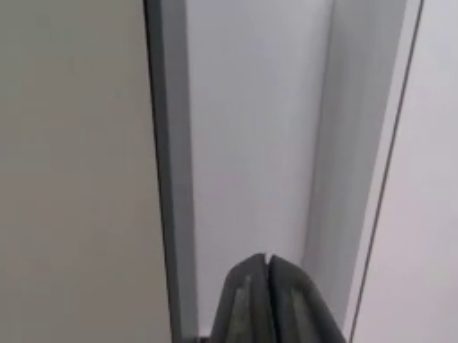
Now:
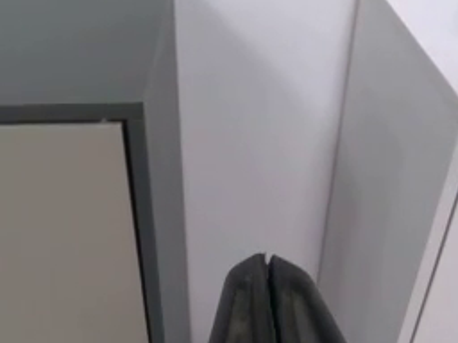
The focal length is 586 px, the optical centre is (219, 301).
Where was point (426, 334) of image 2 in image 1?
[407, 139]
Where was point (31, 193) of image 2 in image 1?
out of view
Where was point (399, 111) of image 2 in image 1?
out of view
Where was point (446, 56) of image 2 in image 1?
out of view
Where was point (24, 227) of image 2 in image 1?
[47, 9]
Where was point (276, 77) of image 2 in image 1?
out of view
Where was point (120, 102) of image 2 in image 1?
out of view
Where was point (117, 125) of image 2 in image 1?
out of view
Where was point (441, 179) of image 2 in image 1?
out of view
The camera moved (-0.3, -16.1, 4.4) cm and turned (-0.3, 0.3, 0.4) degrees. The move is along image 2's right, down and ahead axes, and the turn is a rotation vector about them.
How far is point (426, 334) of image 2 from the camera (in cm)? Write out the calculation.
Match in image 1: (407, 139)
Lens distortion: small
Without the rotation = (407, 139) rotated by (0.3, -0.3, -0.4) degrees = (403, 135)
Parallax in y = 135 - 334 = -199 px
Pixels from centre = 135 - 301 = -166 px
Depth = (focal length * move down - pixels from centre * move ahead) / parallax = (586 * (-16.1) - (-166) * 4.4) / (-199) = (-9434.6 - (-730.4)) / (-199) = -8704.2 / (-199) = 43.7 cm
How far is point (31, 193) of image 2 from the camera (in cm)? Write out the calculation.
Match in image 1: out of view, so can't triangulate
Depth by eye ≈ 34.6 cm
